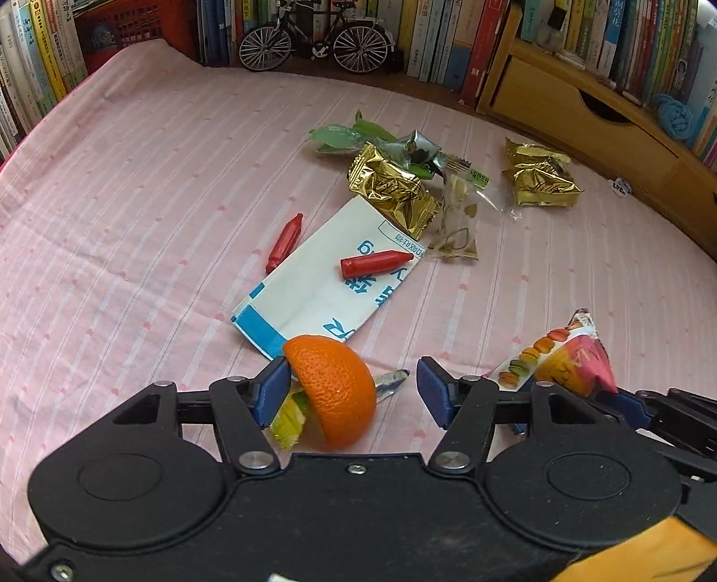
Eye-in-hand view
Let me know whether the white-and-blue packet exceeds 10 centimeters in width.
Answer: nope
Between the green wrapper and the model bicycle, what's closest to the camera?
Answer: green wrapper
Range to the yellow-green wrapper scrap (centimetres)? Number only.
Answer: 14.0
